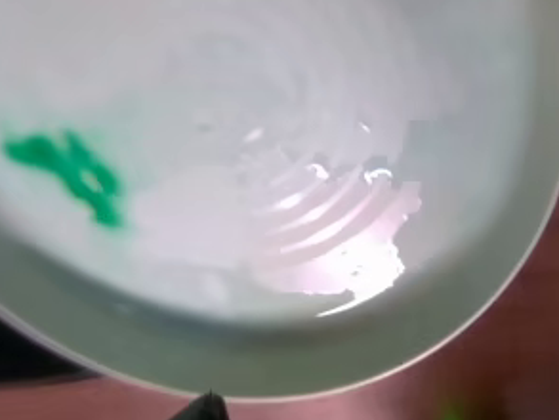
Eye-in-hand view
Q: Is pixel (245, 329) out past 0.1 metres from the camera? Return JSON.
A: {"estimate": true}
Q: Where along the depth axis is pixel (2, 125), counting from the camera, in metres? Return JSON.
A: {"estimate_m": 0.191}
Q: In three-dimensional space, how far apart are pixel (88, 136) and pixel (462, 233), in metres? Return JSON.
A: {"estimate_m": 0.110}
